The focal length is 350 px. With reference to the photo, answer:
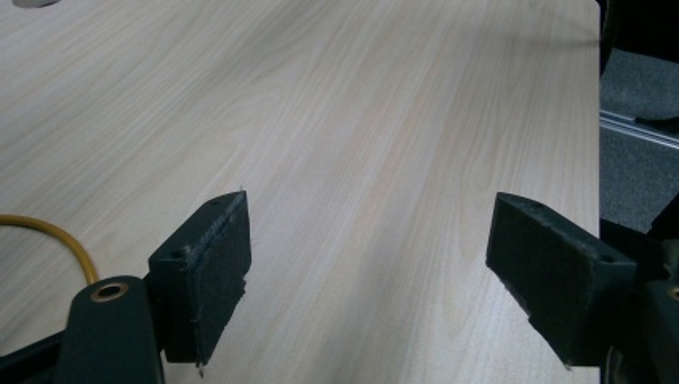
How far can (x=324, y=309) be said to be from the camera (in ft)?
0.580

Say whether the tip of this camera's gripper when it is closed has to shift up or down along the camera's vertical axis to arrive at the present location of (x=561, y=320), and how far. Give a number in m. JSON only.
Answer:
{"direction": "down", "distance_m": 0.020}

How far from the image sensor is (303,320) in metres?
0.173

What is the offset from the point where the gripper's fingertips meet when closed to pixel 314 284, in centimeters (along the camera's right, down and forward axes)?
(-2.3, 4.1, 7.1)

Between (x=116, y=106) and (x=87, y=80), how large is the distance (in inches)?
1.71

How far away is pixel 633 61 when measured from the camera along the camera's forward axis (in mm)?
1537

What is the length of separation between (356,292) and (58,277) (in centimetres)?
15.7

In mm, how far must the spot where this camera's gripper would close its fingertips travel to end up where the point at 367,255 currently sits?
86

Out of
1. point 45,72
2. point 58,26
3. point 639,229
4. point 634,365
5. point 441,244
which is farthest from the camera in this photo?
point 639,229

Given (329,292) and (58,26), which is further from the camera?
(58,26)

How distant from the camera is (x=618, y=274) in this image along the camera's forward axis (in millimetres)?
66

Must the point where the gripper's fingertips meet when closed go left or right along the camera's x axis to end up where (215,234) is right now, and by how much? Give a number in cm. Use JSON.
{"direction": "left", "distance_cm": 3.7}

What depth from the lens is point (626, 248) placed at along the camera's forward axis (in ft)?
1.299

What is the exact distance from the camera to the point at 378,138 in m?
0.245

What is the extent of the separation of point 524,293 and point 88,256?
209 mm

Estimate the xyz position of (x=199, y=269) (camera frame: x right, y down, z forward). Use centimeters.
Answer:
(-2.8, 1.5, 6.9)

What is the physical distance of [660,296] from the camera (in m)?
0.061

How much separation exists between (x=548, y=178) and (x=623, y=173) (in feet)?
3.982

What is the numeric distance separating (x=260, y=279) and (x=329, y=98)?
149 millimetres

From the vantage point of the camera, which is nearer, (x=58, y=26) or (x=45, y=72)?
(x=45, y=72)

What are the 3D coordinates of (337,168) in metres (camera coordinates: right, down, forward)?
(-0.002, -0.015, 0.229)

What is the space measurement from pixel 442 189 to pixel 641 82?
1787 mm

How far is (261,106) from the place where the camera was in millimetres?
260

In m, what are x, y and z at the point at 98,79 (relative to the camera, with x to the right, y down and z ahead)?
(-0.191, -0.090, 0.273)

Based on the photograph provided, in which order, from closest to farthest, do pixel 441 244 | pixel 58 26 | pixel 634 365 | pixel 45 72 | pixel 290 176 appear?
pixel 634 365 < pixel 441 244 < pixel 290 176 < pixel 45 72 < pixel 58 26

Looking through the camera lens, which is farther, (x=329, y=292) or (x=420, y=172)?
(x=420, y=172)

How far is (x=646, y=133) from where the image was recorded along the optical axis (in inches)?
49.16
